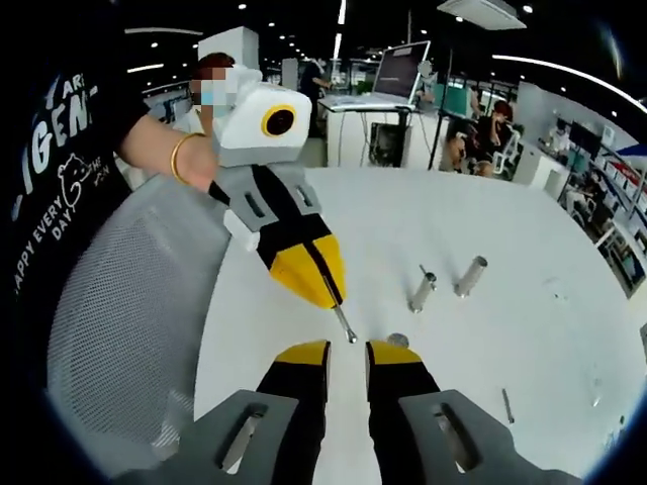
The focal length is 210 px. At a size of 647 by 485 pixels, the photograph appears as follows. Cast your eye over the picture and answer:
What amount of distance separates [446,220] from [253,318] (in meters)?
0.381

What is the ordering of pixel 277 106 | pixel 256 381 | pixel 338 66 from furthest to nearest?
1. pixel 338 66
2. pixel 256 381
3. pixel 277 106

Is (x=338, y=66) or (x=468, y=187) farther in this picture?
(x=338, y=66)

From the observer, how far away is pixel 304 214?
0.520 ft

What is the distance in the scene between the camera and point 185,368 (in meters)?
0.222

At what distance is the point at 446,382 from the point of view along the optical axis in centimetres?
17.7

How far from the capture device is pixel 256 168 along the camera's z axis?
0.158 meters

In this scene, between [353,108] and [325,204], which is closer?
[325,204]

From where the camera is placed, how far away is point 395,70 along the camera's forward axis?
55.3 centimetres

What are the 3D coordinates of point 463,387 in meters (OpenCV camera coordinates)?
(0.138, 0.155, 0.168)

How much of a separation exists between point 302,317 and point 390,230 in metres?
0.209

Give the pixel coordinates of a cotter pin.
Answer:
(346, 325)

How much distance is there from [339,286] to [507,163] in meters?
3.675

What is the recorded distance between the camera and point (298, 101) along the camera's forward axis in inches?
4.96

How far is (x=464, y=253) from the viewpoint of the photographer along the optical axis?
0.322m

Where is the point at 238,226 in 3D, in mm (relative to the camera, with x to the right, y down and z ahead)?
(-65, -13, 130)

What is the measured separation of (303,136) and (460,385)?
0.293 meters

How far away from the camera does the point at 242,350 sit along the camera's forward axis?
20.5cm
